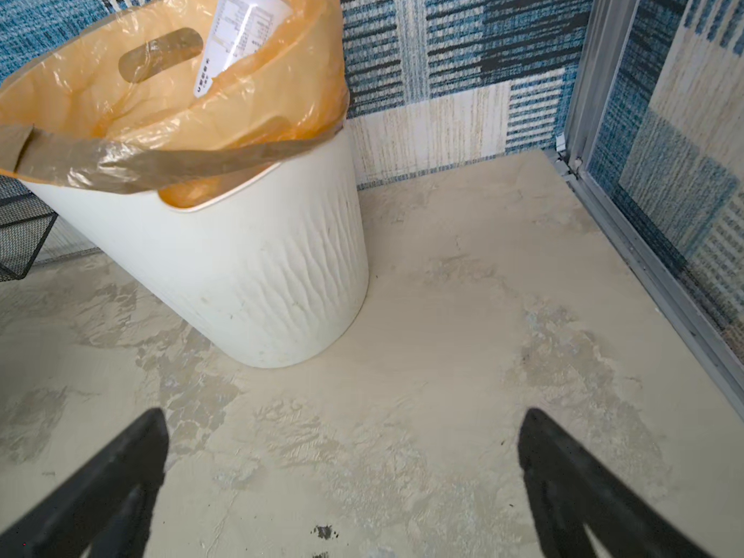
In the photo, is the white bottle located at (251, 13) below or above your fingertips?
In the photo, the white bottle located at (251, 13) is above the fingertips.
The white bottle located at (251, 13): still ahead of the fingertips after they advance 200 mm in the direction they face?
Yes
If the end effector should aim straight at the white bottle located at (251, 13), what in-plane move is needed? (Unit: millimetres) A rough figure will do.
The sideways and vertical offset from the gripper's axis to the white bottle located at (251, 13) is 80 mm left and 104 mm up.
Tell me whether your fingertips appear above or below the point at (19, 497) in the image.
In the image, the fingertips are above the point at (19, 497).
